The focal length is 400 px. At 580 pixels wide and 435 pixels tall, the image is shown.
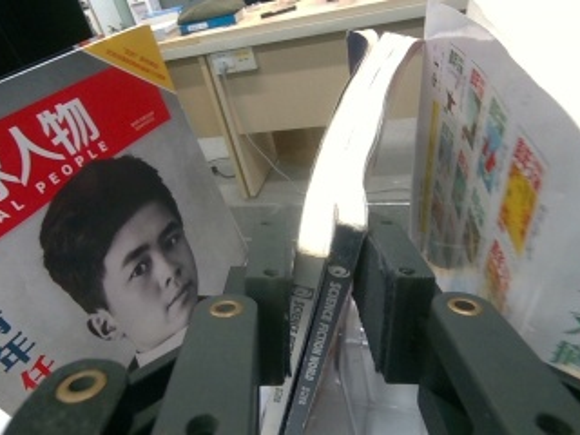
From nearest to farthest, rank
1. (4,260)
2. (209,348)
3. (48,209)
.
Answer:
1. (209,348)
2. (4,260)
3. (48,209)

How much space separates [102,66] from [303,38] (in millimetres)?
1258

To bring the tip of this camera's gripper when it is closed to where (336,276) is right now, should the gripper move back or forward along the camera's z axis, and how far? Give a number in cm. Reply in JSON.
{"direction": "back", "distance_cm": 2.0}

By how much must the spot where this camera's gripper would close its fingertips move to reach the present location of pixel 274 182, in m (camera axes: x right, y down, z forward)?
(-0.085, -0.180, 1.829)

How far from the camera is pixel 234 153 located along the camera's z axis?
1738 millimetres

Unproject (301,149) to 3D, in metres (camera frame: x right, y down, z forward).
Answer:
(0.058, -0.340, 1.980)

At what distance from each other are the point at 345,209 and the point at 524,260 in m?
0.052

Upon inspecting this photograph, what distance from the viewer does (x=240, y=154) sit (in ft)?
5.726

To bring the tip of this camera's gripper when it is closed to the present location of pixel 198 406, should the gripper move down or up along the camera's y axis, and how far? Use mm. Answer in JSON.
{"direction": "down", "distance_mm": 17}

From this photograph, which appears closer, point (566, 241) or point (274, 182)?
point (566, 241)

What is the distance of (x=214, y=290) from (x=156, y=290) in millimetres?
61

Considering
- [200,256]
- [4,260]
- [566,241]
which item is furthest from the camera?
[200,256]

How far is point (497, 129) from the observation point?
0.095 metres

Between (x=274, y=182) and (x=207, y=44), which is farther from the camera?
(x=274, y=182)

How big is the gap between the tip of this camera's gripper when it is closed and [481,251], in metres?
0.053

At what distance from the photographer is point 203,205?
0.332 metres

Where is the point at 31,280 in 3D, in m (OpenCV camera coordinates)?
(-0.142, 0.034, 0.214)

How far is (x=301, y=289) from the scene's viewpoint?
0.093 metres

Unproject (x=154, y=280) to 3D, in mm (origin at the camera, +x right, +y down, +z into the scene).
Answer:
(-99, 46, 288)

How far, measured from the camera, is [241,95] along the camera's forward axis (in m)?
1.571

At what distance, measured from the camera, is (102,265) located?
0.252 meters

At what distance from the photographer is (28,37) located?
46.25 inches

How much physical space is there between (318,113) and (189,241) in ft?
4.334

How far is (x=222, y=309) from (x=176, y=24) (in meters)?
1.772

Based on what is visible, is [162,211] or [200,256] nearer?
[162,211]

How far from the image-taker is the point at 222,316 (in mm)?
68

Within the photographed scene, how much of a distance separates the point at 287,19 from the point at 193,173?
1.225 m
